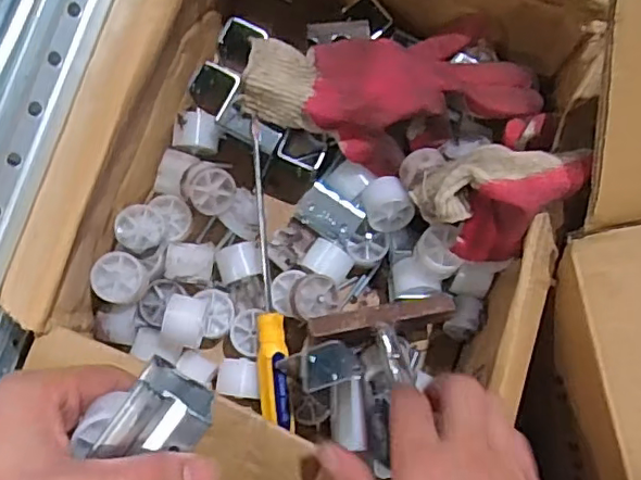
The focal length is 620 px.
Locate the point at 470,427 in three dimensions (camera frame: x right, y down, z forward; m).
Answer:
(0.077, 0.096, 0.318)

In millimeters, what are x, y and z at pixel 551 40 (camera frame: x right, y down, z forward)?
(171, -148, 461)

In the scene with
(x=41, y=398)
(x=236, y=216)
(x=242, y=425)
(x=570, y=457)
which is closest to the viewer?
(x=41, y=398)

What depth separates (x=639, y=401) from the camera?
35.0 cm

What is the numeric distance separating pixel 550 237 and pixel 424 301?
10.0 centimetres

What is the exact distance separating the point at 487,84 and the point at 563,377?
210 mm

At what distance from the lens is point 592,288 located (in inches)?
14.36

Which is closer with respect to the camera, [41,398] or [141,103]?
[41,398]

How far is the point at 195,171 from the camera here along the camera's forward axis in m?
0.453

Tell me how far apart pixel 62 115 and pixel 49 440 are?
0.821 ft

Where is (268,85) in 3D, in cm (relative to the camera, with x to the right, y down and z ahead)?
(-3.6, -10.9, 43.7)

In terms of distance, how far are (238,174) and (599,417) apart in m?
0.305

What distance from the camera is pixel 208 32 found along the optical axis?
1.604 feet

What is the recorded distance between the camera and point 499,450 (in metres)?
0.313

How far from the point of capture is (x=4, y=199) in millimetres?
407

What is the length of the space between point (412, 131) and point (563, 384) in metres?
0.201

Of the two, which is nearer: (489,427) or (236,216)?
(489,427)

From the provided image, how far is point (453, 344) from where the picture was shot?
0.480m

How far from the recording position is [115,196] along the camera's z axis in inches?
17.02

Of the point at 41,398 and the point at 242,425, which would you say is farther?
the point at 242,425

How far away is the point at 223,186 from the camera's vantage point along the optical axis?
1.501ft

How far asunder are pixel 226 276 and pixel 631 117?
29.4cm

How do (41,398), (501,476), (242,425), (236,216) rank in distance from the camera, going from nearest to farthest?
(41,398) < (501,476) < (242,425) < (236,216)
